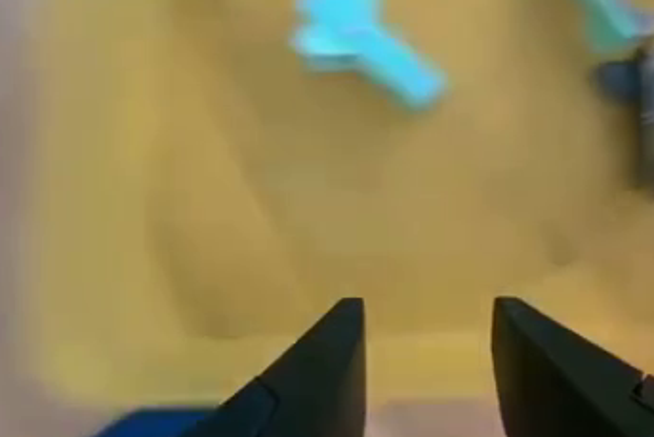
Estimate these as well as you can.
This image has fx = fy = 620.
The light-blue staple remover at pixel (x=342, y=39) is positioned to the gripper's left.
In the gripper's frame, the light-blue staple remover at pixel (x=342, y=39) sits relative to its pointing line, up or down, at 0.041 m up.
Along where the gripper points, the separation between its tips and the light-blue staple remover at pixel (x=342, y=39) is 0.114 m.
